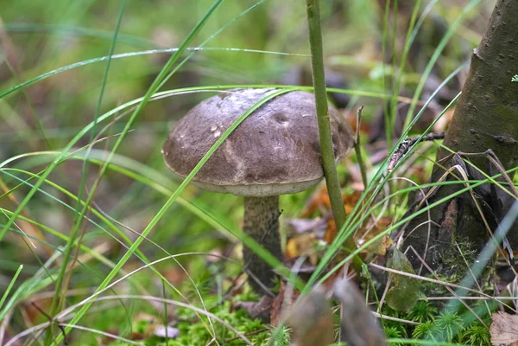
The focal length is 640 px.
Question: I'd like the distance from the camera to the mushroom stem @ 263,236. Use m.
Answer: about 0.387 meters

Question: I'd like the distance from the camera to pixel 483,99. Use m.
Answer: about 0.307 meters

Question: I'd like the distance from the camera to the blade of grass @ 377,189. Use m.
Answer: about 0.295 meters

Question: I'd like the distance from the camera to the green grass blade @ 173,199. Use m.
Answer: about 0.299 meters

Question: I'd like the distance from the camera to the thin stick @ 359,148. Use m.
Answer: about 0.358 meters

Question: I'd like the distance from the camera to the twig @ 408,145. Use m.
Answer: about 0.323 meters

